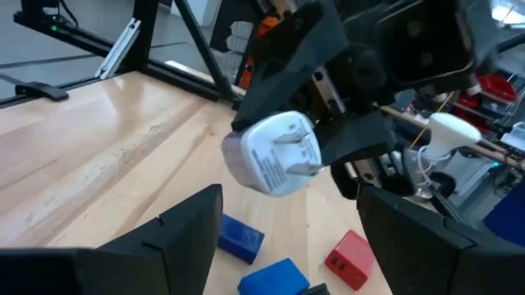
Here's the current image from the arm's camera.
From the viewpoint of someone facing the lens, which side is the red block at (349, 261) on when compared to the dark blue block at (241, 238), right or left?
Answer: left
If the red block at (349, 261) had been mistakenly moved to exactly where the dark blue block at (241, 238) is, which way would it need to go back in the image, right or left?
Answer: right
